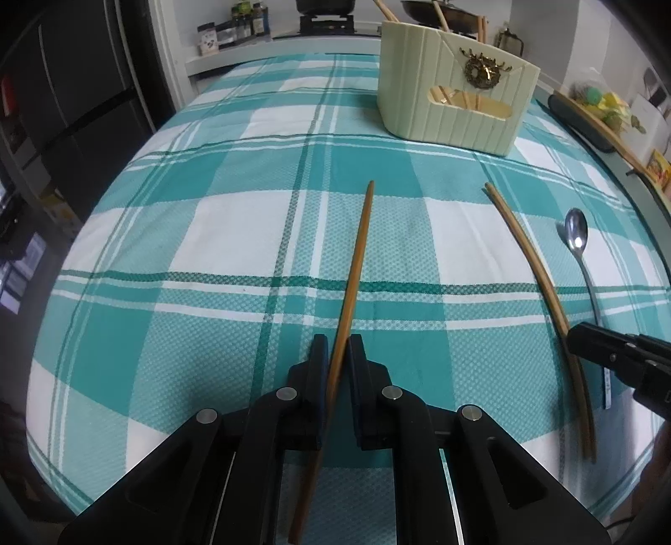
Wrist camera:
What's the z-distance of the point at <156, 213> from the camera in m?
0.181 meters.

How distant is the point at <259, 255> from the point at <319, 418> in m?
0.109 meters.

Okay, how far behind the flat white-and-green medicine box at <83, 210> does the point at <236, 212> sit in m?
Flat white-and-green medicine box not found.

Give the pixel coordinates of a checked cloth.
<209, 234>

